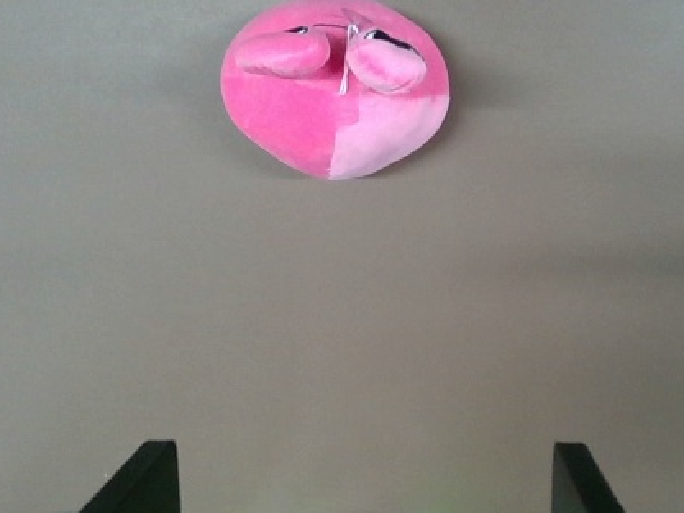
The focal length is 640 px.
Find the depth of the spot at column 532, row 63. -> 55.9 cm
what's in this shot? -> A round two-tone pink plush toy sits on a plain greyish surface, with two dark gripper tips at the bottom corners.
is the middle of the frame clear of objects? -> Yes, it's clear
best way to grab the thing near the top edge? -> Gentle squeeze around its sides
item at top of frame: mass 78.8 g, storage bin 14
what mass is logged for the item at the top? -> 78.8 g
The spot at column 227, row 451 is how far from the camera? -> 71.6 cm
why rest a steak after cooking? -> Resting lets the juices settle so less runs out when you cut it.
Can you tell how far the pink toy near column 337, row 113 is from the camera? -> 46.4 cm
